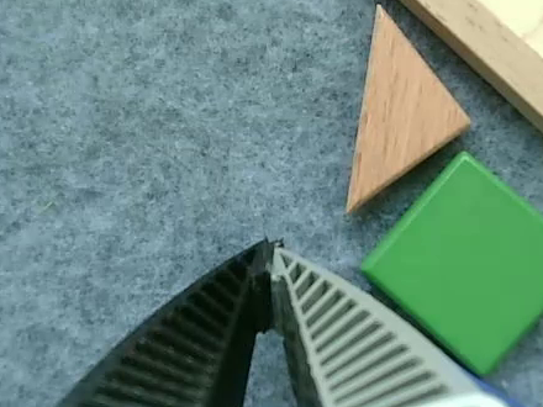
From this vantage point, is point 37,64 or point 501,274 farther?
point 37,64

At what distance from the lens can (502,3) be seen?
118 mm

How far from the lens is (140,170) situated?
13.8 cm

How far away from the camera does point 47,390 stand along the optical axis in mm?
141

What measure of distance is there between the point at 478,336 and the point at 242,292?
0.161ft

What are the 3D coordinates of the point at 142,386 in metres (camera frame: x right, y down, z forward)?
(-0.020, 0.028, 0.088)

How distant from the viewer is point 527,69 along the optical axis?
11.7 centimetres

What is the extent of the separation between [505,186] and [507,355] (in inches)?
1.49

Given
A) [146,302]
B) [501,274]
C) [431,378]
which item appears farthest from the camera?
[146,302]

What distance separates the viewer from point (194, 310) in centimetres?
10.5

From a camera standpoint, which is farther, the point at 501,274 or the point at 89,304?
the point at 89,304

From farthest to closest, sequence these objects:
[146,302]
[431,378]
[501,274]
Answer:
[146,302] → [501,274] → [431,378]

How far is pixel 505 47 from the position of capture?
0.387 feet

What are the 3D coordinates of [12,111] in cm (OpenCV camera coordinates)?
(-6.5, -2.3, 14.5)

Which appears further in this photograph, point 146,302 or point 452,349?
point 146,302

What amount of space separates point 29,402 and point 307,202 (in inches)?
3.28

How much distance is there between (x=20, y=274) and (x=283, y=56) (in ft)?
0.276

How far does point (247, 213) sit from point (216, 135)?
21 mm

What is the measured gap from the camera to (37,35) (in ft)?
0.474

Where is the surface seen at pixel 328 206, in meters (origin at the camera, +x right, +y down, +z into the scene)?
(0.013, 0.001, 0.130)

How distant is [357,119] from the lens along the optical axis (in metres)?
0.129

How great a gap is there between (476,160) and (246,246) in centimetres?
5.6

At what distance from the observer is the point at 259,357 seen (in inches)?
5.23
